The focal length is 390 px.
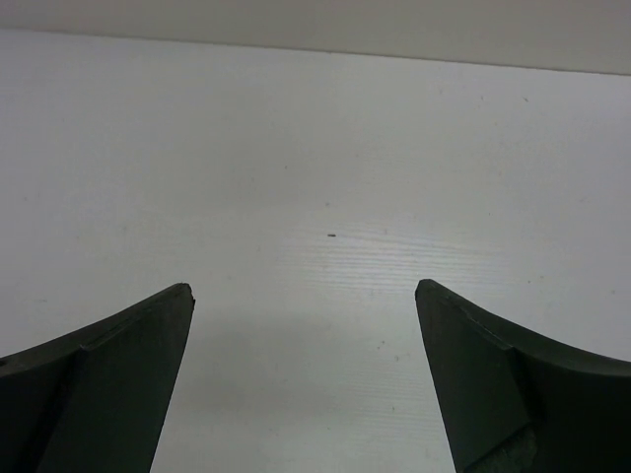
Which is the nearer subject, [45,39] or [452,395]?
[452,395]

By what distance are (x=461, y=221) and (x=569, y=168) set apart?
126 mm

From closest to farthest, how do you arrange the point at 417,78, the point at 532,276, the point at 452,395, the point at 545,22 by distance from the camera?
1. the point at 452,395
2. the point at 545,22
3. the point at 532,276
4. the point at 417,78

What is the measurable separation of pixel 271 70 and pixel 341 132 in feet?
0.319

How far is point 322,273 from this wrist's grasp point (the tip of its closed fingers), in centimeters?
21.8

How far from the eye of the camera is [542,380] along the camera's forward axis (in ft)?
0.212

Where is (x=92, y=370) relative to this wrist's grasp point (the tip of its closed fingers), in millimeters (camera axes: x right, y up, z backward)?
(-44, -9, 65)

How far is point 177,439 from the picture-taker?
1.114 feet

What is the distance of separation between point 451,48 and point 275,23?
168 mm

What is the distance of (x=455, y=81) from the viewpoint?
394mm

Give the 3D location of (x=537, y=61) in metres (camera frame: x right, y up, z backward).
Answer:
(0.218, 0.176, -0.380)

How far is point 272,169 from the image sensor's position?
382mm

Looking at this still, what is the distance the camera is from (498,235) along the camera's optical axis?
37.5 centimetres

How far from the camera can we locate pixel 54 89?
39.2 centimetres

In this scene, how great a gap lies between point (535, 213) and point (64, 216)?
45.8 centimetres

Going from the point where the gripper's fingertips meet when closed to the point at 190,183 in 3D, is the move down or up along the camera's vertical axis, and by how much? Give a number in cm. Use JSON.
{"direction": "up", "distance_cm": 7.3}

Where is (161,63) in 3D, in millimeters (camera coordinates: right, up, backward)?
(-161, 181, -397)

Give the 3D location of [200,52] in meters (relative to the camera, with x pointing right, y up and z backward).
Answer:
(-0.120, 0.192, -0.398)

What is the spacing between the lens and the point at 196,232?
37.1 centimetres

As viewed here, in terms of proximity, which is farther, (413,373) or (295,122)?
(295,122)

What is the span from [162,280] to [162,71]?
21.4 centimetres

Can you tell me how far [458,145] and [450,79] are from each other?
6.9 cm

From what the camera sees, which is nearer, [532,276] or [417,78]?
[532,276]

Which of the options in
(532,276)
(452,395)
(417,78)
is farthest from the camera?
(417,78)

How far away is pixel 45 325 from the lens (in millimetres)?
354

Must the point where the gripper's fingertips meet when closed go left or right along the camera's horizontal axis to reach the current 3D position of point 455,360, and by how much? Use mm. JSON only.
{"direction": "right", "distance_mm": 43}

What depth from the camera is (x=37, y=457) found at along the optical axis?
7.0cm
